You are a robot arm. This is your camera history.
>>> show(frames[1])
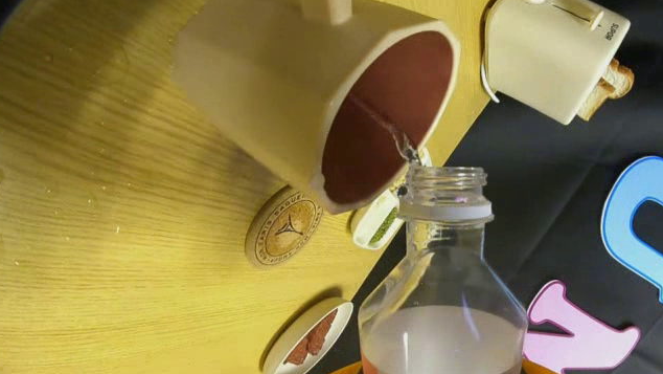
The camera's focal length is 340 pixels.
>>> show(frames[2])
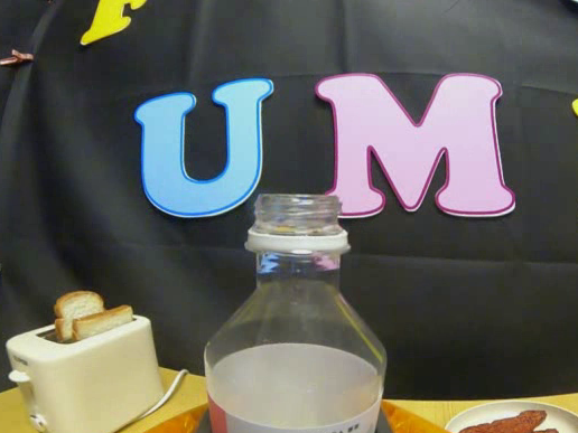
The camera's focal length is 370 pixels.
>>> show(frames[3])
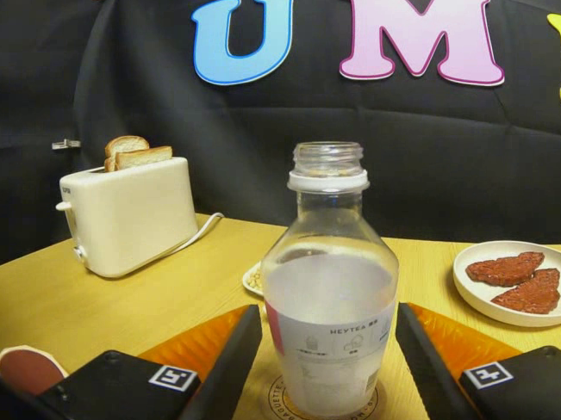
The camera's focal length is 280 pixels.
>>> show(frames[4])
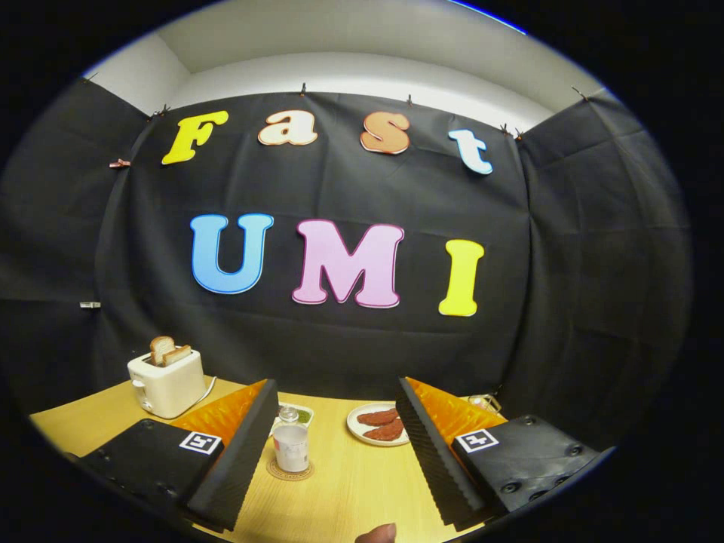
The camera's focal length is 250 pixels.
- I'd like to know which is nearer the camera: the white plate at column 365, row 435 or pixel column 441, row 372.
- The white plate at column 365, row 435.
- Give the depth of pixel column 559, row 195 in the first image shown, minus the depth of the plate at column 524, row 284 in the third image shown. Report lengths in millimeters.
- 376 mm.
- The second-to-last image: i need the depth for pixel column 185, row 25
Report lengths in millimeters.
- Roughly 598 mm.
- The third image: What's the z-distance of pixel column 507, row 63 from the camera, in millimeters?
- Roughly 349 mm.
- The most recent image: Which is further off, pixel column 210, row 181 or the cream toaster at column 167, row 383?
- Pixel column 210, row 181.
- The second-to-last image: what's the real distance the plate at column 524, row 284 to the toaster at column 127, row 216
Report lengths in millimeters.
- Roughly 513 mm.
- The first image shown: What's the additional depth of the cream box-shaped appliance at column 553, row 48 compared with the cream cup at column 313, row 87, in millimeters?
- Roughly 237 mm.
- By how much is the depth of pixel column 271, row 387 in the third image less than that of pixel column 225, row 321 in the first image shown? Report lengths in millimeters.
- 105 mm.
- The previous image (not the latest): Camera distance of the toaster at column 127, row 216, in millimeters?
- Roughly 365 mm.
